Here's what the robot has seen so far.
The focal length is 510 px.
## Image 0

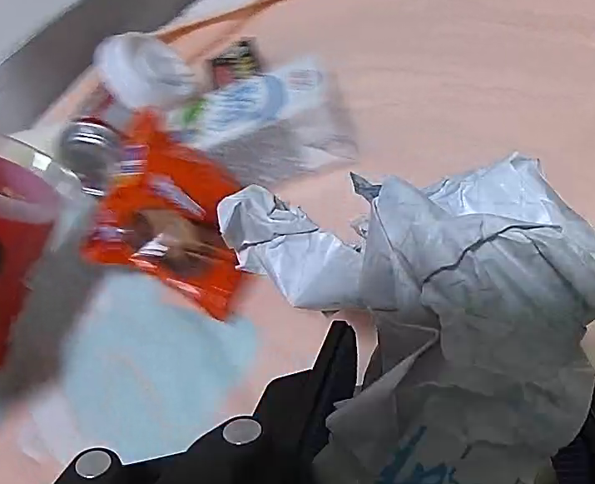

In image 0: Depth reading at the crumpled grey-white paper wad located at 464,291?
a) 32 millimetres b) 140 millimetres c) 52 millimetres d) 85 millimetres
d
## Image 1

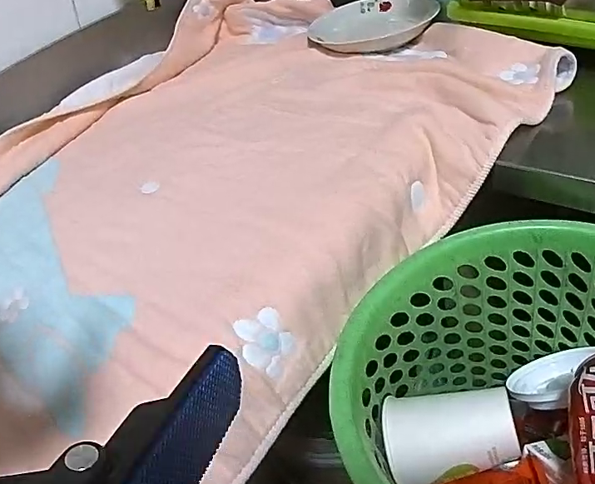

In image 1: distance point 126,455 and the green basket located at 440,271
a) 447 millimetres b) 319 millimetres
b
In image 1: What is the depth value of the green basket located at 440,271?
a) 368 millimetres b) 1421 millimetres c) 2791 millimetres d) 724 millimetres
a
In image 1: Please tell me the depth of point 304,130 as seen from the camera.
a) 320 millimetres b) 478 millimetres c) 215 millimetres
b
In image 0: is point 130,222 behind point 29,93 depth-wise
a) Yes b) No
b
